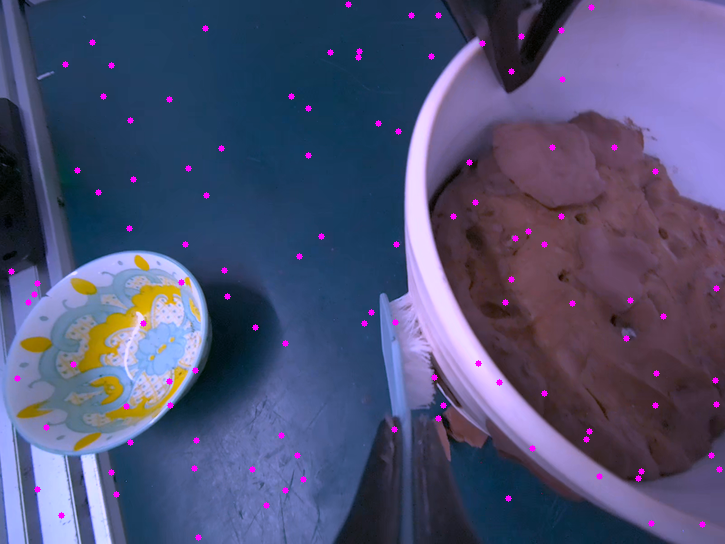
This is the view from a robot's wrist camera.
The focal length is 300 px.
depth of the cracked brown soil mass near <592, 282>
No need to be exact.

14 cm.

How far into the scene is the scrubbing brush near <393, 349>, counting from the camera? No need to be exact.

11 cm.

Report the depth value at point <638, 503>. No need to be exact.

7 cm.

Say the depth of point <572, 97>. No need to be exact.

16 cm.

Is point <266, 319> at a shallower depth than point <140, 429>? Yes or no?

No.

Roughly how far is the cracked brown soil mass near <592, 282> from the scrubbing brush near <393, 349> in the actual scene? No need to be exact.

11 cm.

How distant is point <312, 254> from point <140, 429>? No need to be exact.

16 cm.

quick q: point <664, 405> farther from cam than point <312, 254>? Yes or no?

No.

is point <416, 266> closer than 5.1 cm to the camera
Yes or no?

No.

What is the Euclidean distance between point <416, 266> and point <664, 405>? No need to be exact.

14 cm.

